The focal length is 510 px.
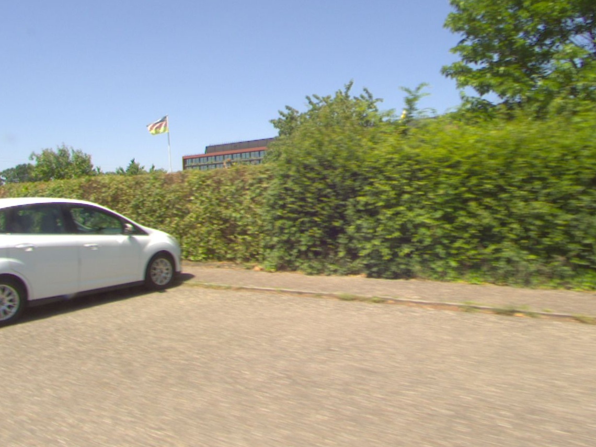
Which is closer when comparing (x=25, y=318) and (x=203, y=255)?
(x=25, y=318)

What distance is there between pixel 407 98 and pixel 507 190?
2.58m

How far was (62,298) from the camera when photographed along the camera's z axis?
7.55 metres

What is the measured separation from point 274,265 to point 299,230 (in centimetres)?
89

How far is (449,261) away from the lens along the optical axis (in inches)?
319

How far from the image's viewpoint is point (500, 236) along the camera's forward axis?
7692 millimetres

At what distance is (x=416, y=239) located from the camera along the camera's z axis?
8311 mm

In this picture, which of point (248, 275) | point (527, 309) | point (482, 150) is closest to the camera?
point (527, 309)

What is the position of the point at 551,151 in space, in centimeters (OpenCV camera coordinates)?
(372, -101, 733)

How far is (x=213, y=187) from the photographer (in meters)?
11.1

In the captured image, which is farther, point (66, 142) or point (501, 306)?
point (66, 142)

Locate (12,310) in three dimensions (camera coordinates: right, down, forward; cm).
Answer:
(-371, 109, 693)

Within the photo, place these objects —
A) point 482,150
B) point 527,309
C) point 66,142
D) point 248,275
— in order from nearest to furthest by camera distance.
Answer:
point 527,309 < point 482,150 < point 248,275 < point 66,142

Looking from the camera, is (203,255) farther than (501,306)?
Yes

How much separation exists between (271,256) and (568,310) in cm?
585

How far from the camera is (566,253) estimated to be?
716 cm

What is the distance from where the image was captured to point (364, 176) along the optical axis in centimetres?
896

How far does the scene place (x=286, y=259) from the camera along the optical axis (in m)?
9.87

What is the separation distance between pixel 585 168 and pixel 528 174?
758 millimetres

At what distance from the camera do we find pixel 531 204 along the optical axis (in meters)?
7.07

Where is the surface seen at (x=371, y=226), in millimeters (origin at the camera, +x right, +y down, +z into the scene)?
(1260, 46, 8725)

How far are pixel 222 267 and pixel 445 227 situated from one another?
4951mm

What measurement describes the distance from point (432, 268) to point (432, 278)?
0.52 feet
